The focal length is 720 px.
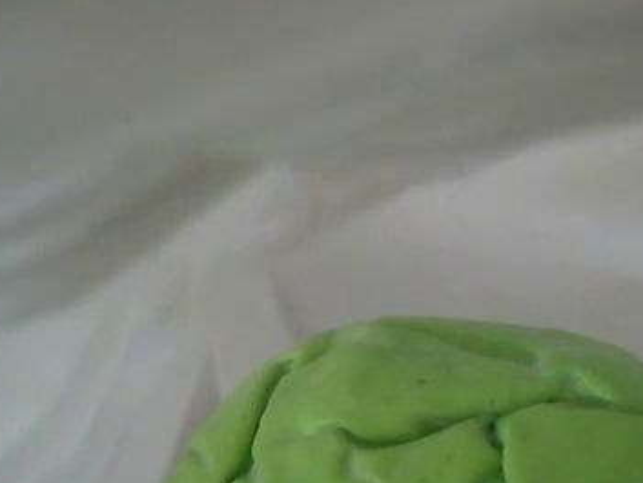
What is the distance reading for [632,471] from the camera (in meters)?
0.065

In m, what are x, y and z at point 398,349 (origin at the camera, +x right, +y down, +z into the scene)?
(0.009, 0.013, 0.083)

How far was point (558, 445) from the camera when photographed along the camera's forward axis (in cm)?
6.7

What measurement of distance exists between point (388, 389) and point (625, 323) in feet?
0.512

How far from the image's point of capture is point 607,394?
0.074 metres

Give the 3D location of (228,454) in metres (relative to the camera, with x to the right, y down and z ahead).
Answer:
(-0.010, 0.023, 0.079)

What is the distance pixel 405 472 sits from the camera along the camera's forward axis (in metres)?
0.069

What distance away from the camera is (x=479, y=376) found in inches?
3.04

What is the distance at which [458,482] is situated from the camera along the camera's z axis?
6.7 cm

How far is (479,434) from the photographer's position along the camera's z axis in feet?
0.232

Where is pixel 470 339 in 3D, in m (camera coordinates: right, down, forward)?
(0.018, 0.012, 0.086)

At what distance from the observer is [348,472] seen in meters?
0.071

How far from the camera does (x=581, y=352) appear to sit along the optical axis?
8.0 centimetres

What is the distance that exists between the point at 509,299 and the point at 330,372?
0.176 metres
